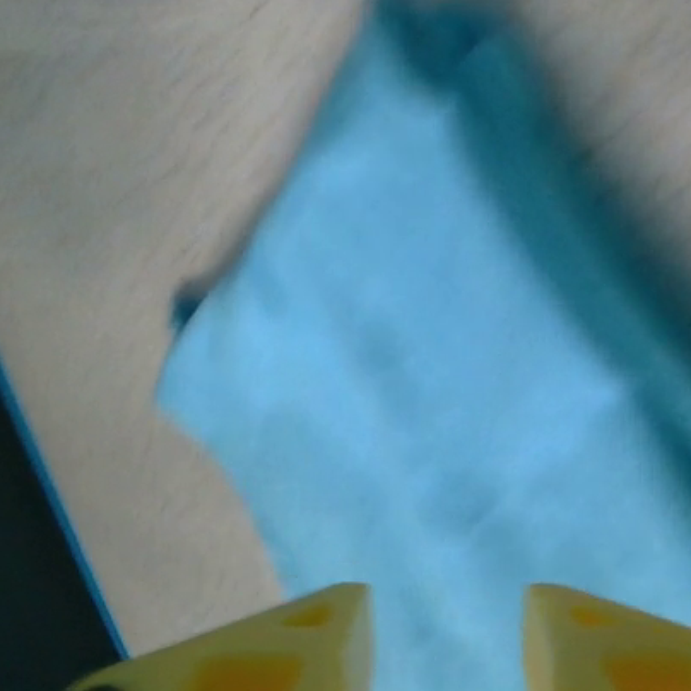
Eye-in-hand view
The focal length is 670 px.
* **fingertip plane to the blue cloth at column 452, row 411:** 8.8 cm
